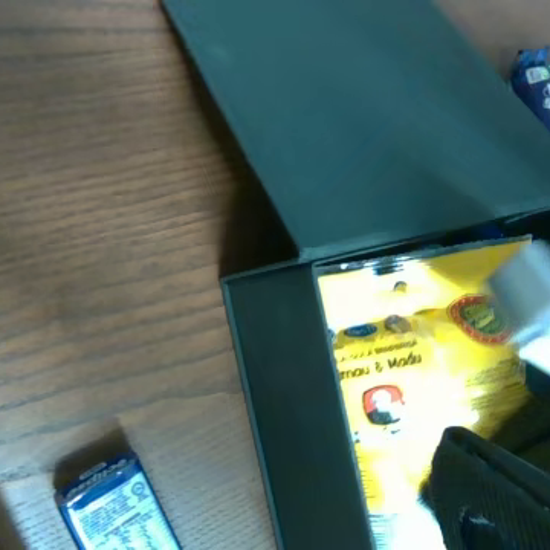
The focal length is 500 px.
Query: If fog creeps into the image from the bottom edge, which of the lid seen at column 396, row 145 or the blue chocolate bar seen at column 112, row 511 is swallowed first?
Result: The blue chocolate bar.
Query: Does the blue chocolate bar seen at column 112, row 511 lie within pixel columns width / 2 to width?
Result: No.
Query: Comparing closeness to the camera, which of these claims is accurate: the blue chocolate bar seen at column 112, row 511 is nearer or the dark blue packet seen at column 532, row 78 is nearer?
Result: The blue chocolate bar is nearer.
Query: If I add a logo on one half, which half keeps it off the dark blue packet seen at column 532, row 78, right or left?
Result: Left.
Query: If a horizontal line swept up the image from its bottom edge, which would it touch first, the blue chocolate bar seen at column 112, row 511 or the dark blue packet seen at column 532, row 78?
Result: The blue chocolate bar.
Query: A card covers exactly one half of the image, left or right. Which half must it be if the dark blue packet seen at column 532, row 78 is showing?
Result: Left.
